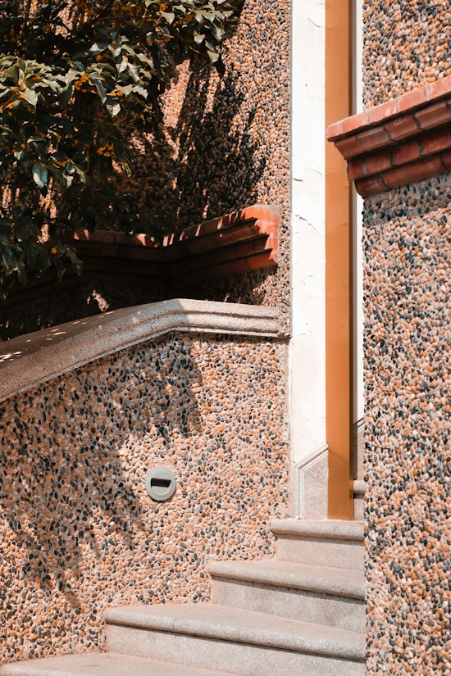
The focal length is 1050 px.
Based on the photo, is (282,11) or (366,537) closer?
(366,537)

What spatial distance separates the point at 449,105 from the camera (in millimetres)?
3400

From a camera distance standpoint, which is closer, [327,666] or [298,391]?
[327,666]

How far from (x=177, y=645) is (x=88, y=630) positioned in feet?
1.49

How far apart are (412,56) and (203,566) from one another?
248cm

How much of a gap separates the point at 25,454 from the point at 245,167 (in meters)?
2.15

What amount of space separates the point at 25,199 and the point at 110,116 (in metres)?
1.92

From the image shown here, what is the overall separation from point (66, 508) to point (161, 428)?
0.64m

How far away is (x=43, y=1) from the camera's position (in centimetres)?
505

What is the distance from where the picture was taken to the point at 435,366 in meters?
3.52

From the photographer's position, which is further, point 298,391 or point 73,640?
point 298,391

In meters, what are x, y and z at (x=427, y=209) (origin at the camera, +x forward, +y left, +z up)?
(3.62, -0.68, 0.43)

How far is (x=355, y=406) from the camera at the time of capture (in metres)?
5.44

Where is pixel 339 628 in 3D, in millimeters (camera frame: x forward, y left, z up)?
(4143, -448, -1139)

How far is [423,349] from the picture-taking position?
11.8 feet

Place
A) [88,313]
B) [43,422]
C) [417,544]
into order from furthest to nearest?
[88,313]
[43,422]
[417,544]

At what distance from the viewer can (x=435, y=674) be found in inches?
135

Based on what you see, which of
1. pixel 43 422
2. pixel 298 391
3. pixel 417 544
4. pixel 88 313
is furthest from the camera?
pixel 88 313

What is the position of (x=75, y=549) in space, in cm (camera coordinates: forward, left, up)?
(448, 64, -91)

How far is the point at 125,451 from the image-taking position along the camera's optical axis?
15.4 feet

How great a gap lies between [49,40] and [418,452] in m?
2.45

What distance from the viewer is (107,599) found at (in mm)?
4577

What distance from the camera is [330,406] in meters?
5.26
